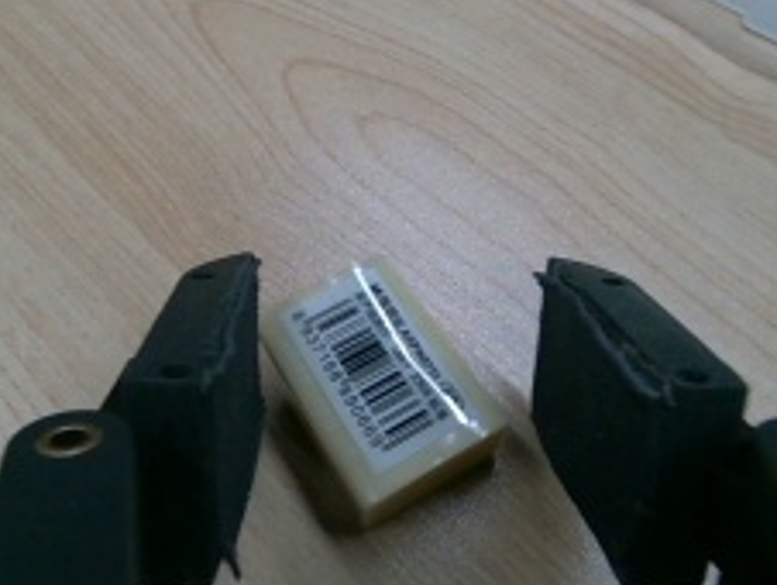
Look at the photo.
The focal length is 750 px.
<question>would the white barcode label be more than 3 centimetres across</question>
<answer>no</answer>
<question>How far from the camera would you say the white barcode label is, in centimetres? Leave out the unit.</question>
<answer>10.4</answer>
